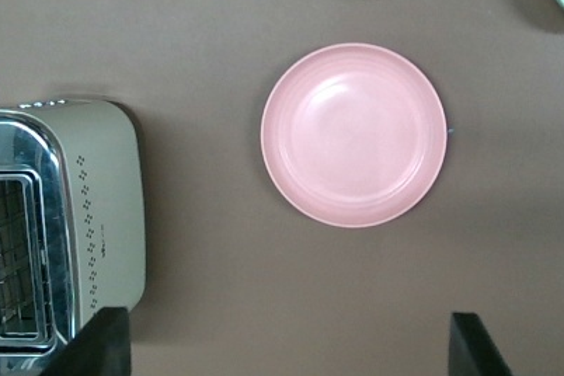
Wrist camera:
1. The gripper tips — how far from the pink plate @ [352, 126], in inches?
Distance is 17.6 in.
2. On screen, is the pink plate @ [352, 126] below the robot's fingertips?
No.
